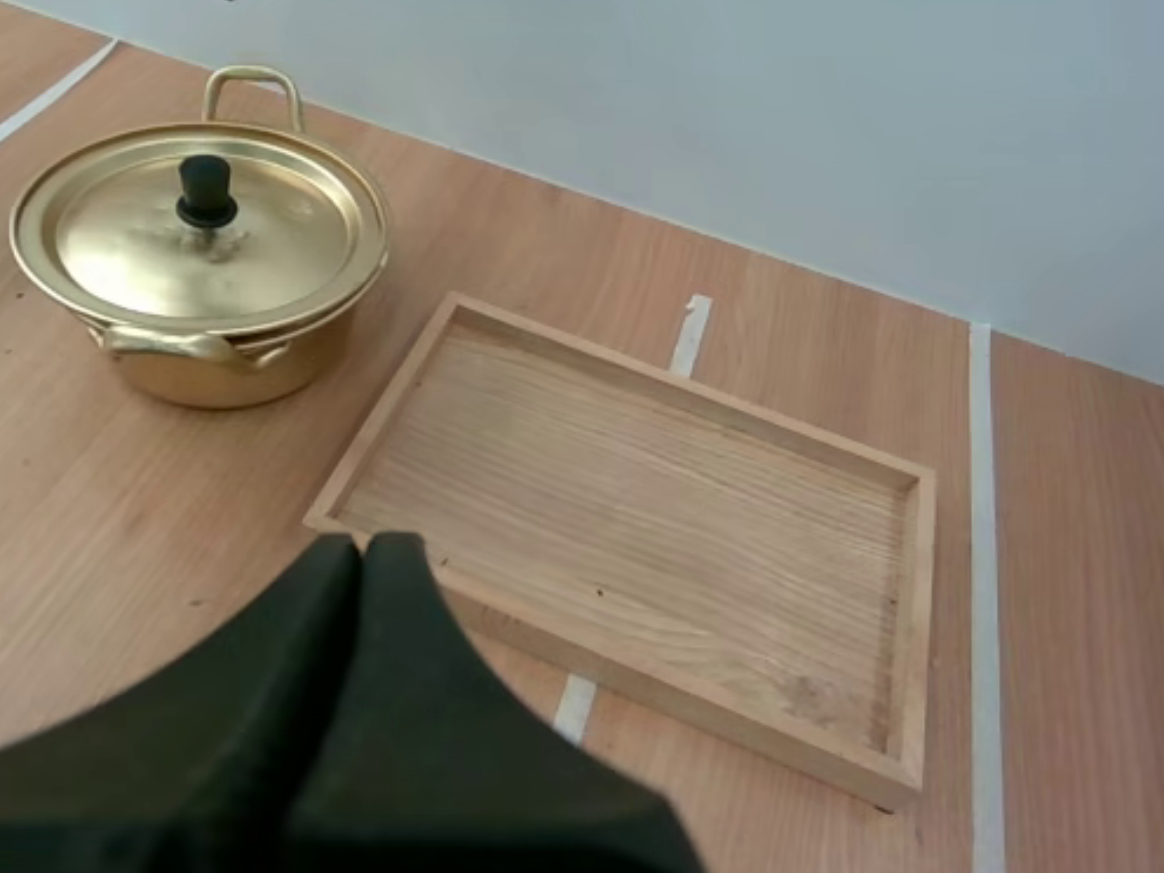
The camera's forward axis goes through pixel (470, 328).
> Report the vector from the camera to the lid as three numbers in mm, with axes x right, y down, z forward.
-124, -44, 419
